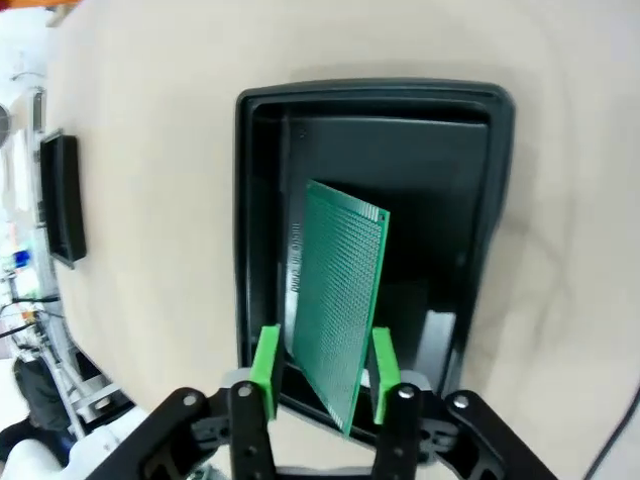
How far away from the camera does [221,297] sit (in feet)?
0.898

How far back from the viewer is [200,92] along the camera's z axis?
0.244 m

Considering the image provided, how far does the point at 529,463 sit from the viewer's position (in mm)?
65

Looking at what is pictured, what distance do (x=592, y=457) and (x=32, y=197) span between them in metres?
1.662

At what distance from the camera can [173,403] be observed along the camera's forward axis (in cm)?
9.2

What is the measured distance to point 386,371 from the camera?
0.364 feet

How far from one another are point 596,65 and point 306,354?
21.5cm

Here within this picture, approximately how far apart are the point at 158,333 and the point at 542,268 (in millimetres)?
353

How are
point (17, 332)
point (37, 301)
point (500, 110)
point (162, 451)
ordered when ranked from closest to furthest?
point (162, 451) < point (500, 110) < point (37, 301) < point (17, 332)

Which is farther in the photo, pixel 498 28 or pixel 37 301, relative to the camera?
pixel 37 301

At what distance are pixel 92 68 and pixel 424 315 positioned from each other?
0.454m

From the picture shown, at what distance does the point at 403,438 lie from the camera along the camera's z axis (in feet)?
0.262

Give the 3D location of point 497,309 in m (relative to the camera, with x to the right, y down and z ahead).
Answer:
(0.087, 0.034, 0.161)

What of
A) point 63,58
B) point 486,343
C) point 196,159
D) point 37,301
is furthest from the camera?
point 37,301

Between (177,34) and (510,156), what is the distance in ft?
0.878

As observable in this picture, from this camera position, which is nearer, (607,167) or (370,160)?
(607,167)

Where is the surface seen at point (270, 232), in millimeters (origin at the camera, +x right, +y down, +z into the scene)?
(-30, -4, 214)

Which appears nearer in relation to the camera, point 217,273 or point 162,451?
point 162,451

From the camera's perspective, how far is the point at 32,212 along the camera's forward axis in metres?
1.150

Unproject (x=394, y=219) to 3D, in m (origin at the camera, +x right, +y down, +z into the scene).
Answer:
(0.038, -0.010, 0.180)

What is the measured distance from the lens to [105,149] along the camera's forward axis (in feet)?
1.140

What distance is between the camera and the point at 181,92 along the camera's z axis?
25.6 cm

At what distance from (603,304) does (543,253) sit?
40mm
